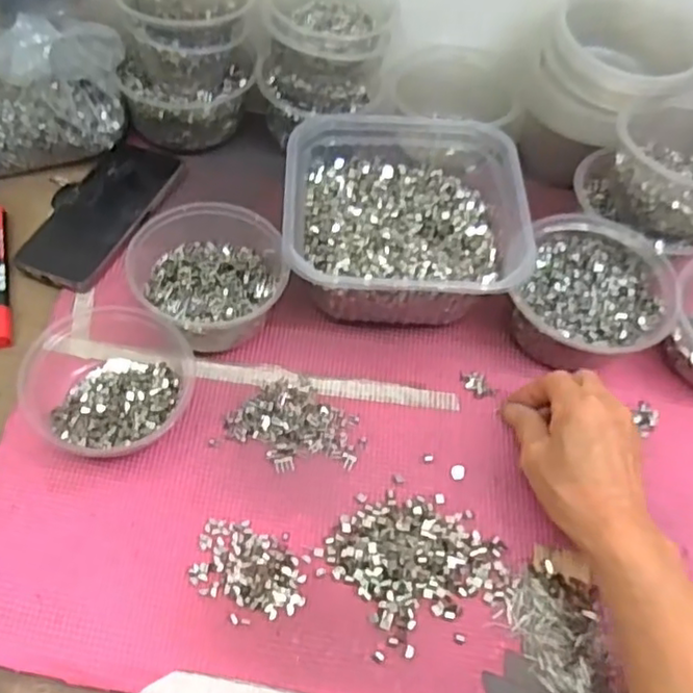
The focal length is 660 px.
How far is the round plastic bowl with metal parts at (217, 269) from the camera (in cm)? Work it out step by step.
Endpoints: (126, 275), (289, 275)
Physical span: about 12.2 cm
Span in the image = 289 - 126 = 163 px
Distance = focal length * physical span / span in the image = 660 * 12.2 / 163 = 49.4 cm
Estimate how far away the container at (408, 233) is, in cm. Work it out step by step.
Endpoints: (282, 219), (532, 220)
Physical span: about 19.6 cm
Span in the image = sqrt((532 - 282)^2 + (220 - 219)^2) = 250 px
Distance = focal length * physical span / span in the image = 660 * 19.6 / 250 = 51.7 cm
